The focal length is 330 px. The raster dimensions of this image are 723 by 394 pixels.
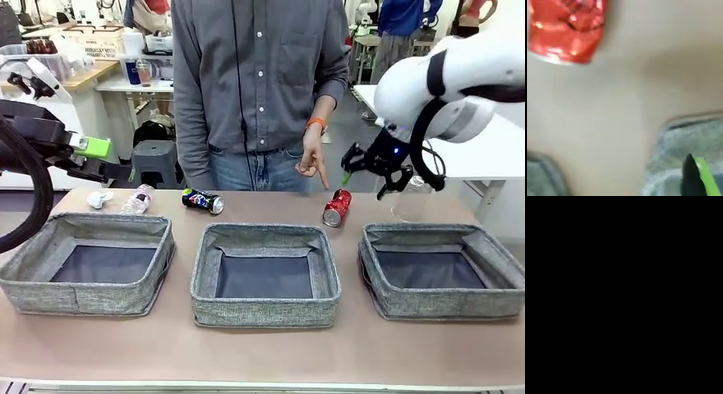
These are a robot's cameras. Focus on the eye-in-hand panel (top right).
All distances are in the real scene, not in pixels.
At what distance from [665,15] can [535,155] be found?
17.8cm

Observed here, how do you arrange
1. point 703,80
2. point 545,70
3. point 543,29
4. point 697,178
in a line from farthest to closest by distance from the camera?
point 545,70 > point 703,80 > point 543,29 > point 697,178

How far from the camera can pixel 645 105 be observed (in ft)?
0.90

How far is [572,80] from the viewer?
0.28 m

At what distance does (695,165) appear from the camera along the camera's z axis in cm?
13.2

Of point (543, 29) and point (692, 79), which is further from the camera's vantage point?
point (692, 79)

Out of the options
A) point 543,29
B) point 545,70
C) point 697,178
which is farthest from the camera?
point 545,70

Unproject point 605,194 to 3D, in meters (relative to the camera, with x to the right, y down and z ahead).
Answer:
(-0.016, 0.092, 0.312)

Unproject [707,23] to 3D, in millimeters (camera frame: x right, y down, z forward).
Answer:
(64, -55, 244)

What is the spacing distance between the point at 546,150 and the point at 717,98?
162 mm

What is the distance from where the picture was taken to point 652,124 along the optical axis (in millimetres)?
280

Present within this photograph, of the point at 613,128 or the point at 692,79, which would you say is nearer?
the point at 692,79

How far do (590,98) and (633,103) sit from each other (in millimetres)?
37

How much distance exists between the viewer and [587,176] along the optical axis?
1.014ft

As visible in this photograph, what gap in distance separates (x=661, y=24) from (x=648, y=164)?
12.1 cm

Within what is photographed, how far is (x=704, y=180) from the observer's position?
4.73 inches

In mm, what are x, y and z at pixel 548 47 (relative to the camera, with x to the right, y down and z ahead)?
(-51, -34, 220)

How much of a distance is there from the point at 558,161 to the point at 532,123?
0.04 metres

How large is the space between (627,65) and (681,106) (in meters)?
0.05

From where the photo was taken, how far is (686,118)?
0.892 feet

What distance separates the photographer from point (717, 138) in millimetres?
234

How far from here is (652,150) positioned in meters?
0.29

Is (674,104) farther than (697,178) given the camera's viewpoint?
Yes
